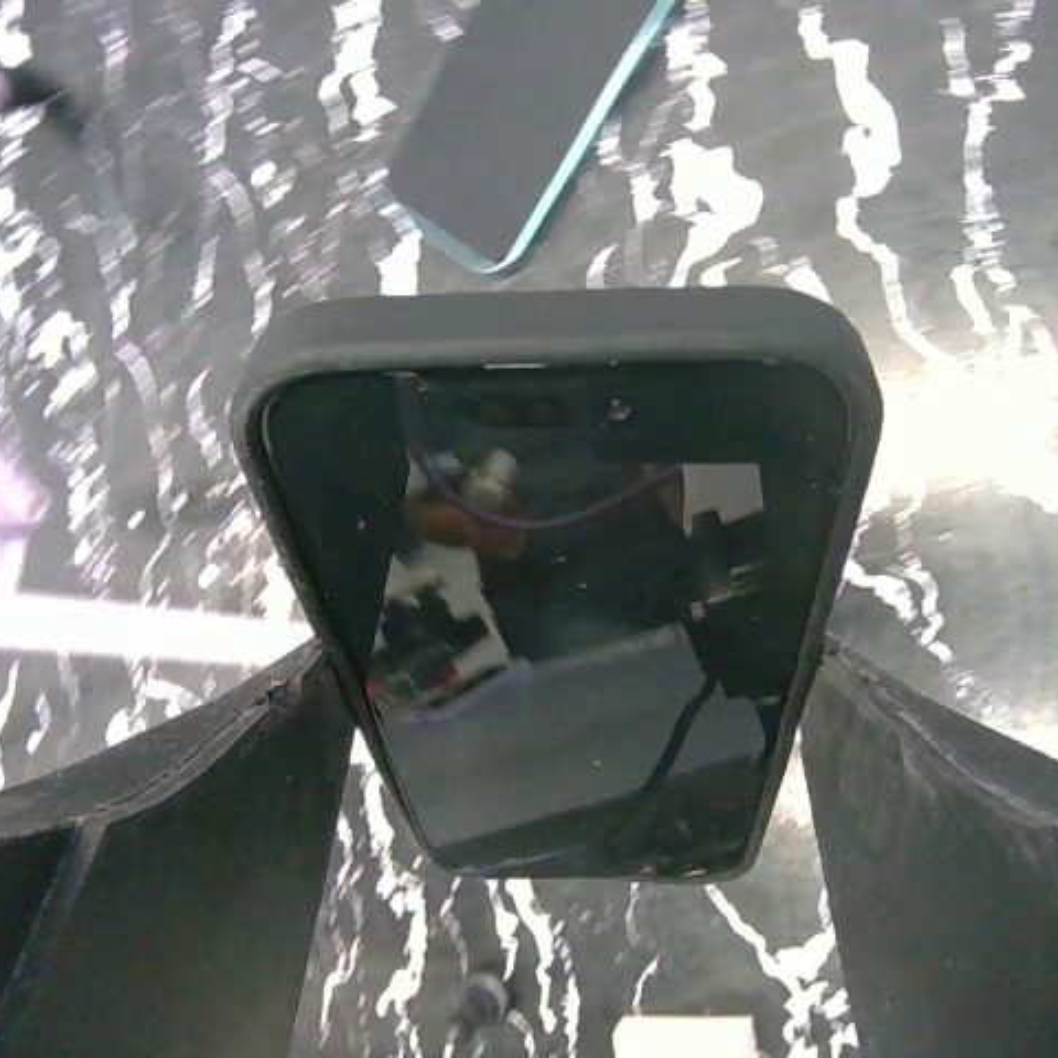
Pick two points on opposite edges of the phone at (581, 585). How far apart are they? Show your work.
True size ~ 7.3 cm
Edge pixels: (294, 585), (838, 585)
Size in pixels = 838 - 294 = 544 px
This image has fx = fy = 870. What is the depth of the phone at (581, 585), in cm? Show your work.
Distance = focal length * true size / size in pixels = 870 * 7.3 / 544 = 11.7 cm
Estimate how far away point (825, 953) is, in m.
0.286
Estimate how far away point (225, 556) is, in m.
0.371
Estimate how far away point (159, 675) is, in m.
0.384
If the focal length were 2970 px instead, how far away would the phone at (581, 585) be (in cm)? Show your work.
Distance = focal length * true size / size in pixels = 2970 * 7.3 / 544 = 39.9 cm
